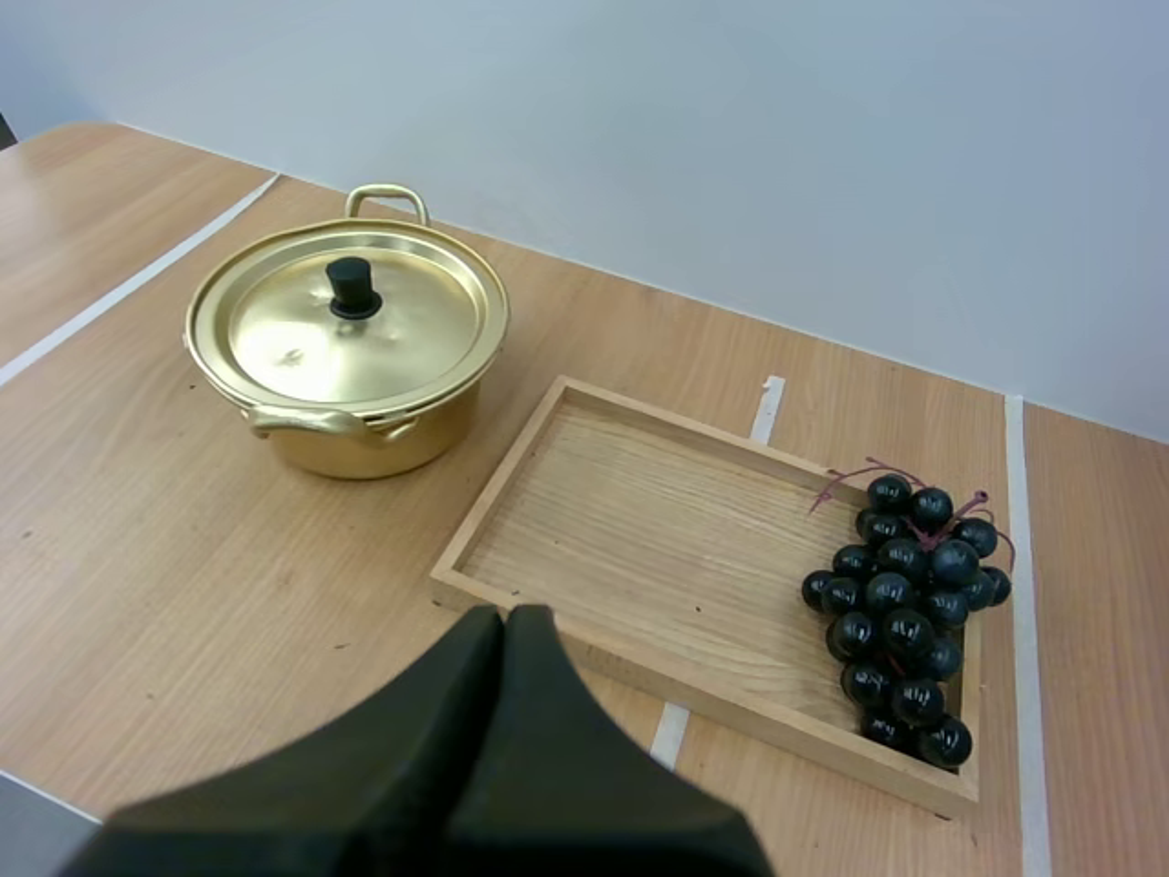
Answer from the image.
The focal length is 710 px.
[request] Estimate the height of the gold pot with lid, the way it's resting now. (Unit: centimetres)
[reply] 10.0cm
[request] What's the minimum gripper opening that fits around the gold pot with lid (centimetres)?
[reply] 17.0cm
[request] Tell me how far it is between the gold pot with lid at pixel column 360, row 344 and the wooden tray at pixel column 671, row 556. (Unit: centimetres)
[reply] 19.9cm
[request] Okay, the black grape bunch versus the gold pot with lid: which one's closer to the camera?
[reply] the black grape bunch
